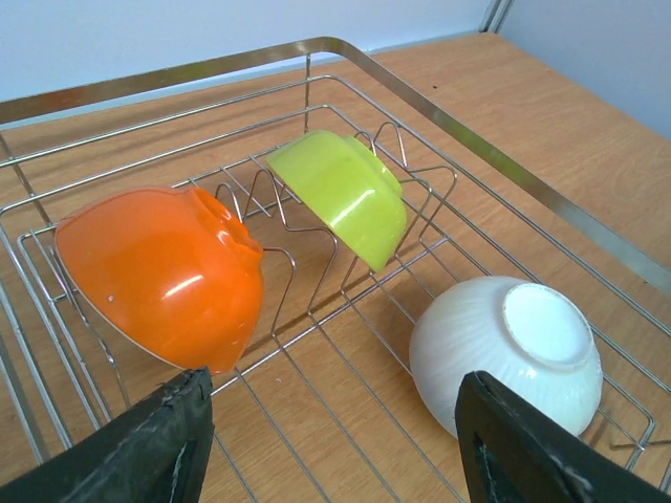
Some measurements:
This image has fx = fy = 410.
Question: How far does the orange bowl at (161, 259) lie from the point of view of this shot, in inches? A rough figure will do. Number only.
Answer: 7

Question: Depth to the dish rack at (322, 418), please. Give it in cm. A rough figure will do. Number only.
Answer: 27

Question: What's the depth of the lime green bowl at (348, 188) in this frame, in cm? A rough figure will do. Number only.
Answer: 24

